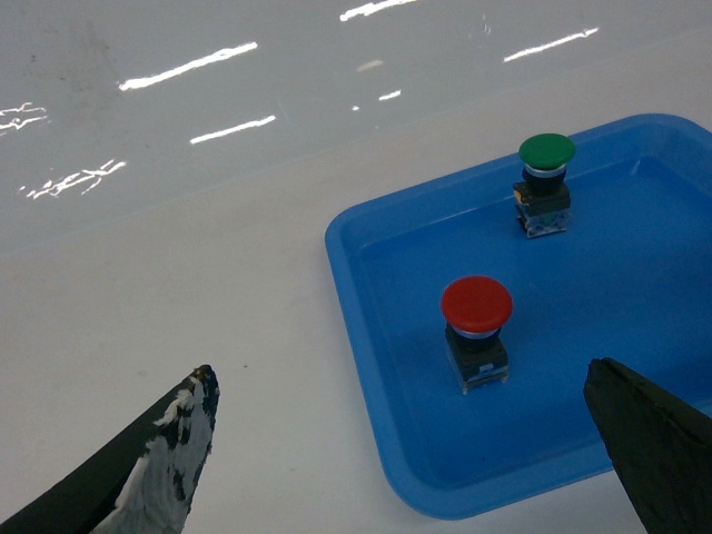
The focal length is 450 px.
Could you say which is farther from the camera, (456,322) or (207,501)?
(207,501)

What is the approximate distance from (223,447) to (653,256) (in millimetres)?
334

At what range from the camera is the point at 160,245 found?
1.567ft

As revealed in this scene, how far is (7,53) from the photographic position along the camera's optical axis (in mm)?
466

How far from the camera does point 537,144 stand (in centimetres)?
32.0

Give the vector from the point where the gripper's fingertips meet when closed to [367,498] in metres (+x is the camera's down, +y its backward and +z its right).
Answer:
(0.105, -0.157, -0.008)

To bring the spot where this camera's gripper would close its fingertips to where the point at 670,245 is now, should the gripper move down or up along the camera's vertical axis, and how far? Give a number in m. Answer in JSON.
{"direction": "up", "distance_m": 0.048}

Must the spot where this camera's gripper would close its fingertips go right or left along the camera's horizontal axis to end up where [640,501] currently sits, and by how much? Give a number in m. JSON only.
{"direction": "right", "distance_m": 0.044}

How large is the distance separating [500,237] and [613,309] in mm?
104

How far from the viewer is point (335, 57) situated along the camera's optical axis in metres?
0.507

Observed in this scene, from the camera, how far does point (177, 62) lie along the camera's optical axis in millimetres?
489

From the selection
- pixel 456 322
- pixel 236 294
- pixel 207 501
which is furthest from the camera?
pixel 236 294

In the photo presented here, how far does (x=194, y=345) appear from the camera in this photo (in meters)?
0.369

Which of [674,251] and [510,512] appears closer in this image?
[510,512]

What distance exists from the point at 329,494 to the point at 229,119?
0.429 metres

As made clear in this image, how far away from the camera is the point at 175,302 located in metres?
0.410

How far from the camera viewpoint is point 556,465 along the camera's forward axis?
21.8 centimetres

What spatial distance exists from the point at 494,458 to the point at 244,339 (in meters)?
0.209

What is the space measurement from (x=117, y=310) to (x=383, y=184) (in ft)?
0.939

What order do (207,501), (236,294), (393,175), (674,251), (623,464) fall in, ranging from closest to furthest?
(623,464) < (207,501) < (674,251) < (236,294) < (393,175)

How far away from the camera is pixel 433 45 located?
514mm

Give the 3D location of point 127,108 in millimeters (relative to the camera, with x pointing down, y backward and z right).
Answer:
(-195, -502, -270)

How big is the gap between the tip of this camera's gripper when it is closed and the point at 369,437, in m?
0.197

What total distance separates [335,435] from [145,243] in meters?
0.330

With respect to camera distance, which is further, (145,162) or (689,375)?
(145,162)

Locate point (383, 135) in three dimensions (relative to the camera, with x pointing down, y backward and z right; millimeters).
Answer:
(-172, -530, 20)

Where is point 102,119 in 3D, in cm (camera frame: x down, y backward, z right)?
(-18.2, -50.3, -29.8)
